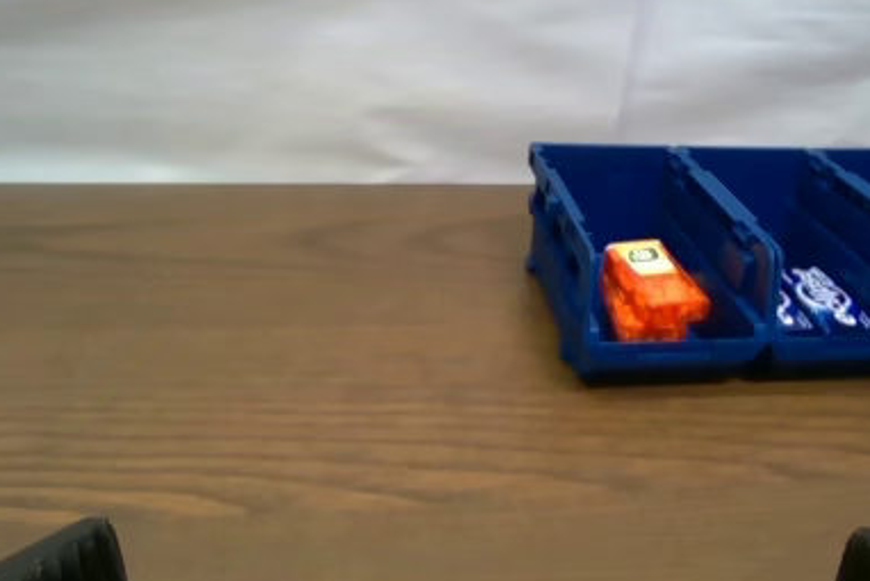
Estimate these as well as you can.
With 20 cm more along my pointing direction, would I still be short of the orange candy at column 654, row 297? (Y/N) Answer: Y
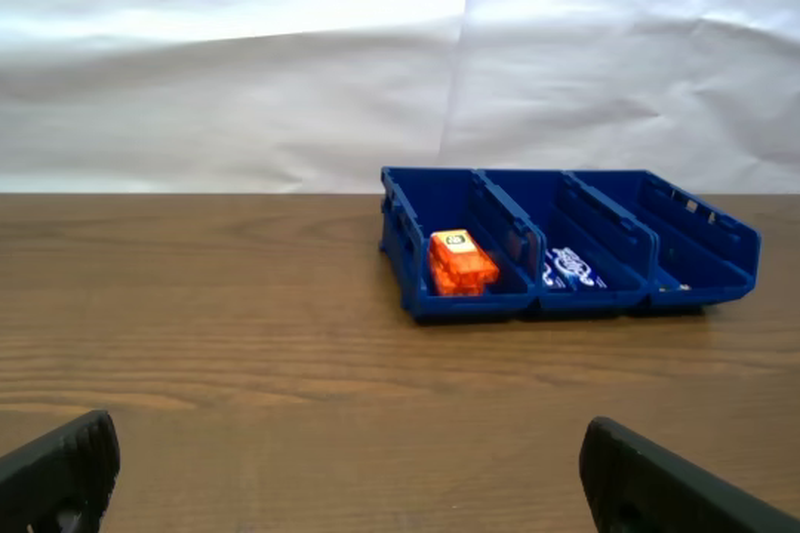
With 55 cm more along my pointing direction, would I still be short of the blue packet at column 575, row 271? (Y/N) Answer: N
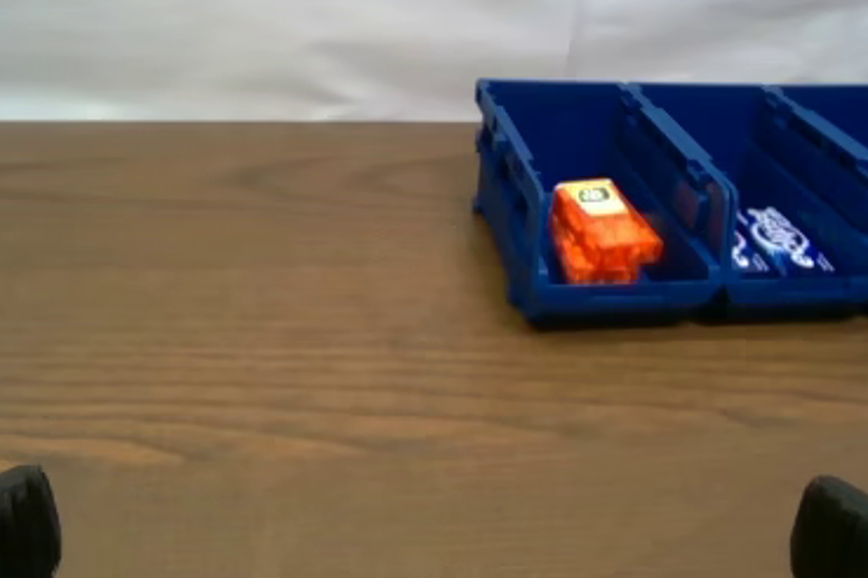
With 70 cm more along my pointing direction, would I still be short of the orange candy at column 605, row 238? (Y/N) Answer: N
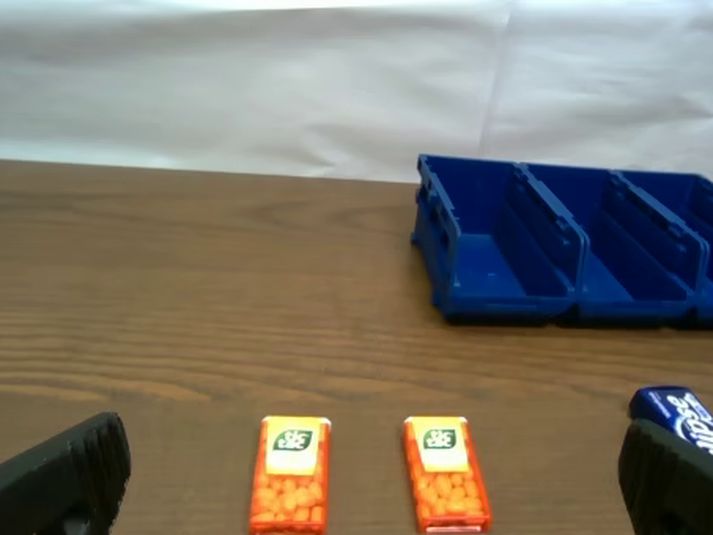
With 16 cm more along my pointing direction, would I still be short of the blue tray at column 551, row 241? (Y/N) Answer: Y
